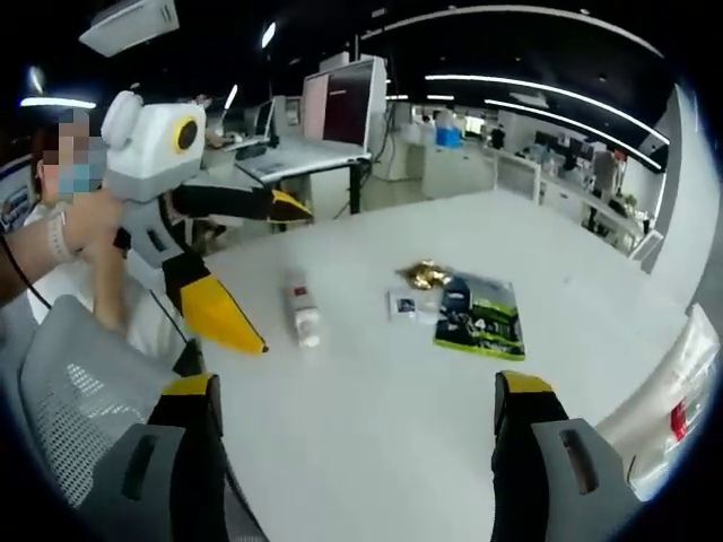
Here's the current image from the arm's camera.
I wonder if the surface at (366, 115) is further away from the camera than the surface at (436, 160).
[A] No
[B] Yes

A

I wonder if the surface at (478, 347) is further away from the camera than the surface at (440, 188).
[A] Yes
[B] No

B

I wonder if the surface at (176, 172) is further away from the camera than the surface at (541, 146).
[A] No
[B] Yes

A

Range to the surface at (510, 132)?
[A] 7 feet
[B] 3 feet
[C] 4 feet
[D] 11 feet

D

